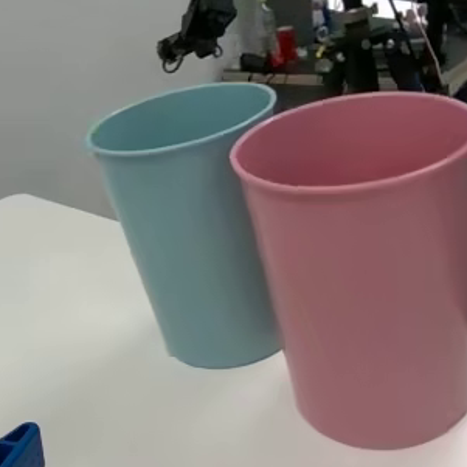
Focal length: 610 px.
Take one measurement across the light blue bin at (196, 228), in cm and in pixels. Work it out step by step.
True size ≈ 25.9 cm
Edge pixels: (180, 90), (186, 363)
Size in pixels = √((186 − 180)² + (363 − 90)²) = 273 px
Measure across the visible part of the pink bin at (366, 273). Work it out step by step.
True size ≈ 26.3 cm
Edge pixels: (347, 443), (358, 94)
Size in pixels = √((358 − 347)² + (443 − 94)²) = 349 px
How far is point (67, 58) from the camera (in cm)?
165.4
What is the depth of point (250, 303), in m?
0.535
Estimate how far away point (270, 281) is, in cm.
42.2
